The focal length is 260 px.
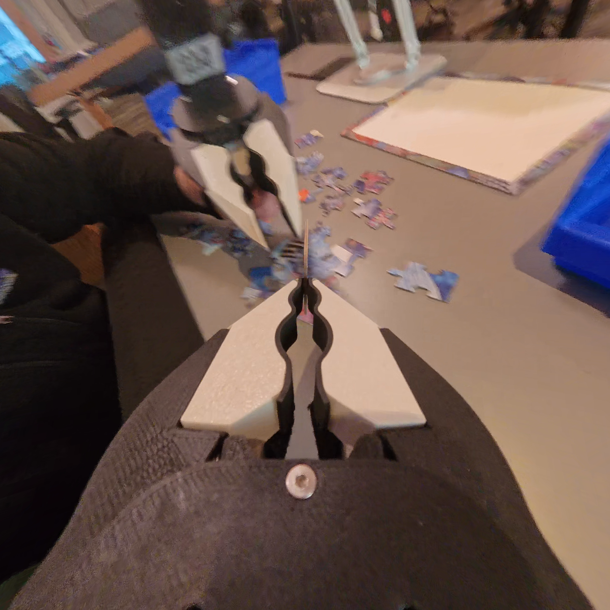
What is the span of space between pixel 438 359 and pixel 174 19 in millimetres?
300

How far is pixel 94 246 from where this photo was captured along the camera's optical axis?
0.70 meters

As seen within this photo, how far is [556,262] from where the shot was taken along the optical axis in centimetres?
21.3

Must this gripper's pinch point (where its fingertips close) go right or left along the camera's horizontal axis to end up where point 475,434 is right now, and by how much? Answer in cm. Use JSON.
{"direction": "right", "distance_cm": 4.0}

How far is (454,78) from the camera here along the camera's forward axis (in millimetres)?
429

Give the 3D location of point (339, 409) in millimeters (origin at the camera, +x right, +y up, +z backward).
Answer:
(9, -28, -69)

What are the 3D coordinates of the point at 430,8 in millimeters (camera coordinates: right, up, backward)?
(1016, 2392, -2065)

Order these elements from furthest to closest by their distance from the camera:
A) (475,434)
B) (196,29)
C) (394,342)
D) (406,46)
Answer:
(406,46) > (196,29) > (394,342) > (475,434)

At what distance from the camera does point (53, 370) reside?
0.25 meters

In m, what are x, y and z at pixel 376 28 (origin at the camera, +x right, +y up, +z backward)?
(0.171, 0.667, -0.618)

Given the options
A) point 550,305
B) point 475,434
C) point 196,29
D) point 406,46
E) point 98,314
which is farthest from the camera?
point 406,46

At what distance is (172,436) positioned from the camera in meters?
0.06

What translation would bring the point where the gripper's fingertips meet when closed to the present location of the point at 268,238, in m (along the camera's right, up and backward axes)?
(-0.050, 0.077, -0.201)

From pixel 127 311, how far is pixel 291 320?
1.051 ft

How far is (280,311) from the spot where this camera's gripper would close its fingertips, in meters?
0.05

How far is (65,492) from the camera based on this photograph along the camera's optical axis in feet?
0.85

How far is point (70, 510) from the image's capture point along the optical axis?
27.4cm

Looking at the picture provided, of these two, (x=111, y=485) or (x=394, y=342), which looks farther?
(x=394, y=342)

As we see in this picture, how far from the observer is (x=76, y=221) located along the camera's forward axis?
39.1cm

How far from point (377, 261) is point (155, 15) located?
0.25m

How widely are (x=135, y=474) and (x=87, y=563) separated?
0.049 ft

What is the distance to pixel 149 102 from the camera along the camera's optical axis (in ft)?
2.03

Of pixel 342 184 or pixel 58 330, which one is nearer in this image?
pixel 58 330

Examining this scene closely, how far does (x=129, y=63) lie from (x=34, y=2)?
5.58m

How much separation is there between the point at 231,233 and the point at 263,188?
17.0 centimetres

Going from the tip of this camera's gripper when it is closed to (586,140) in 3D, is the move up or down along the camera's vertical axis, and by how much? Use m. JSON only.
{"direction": "up", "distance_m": 0.162}

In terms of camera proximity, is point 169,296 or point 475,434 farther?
point 169,296
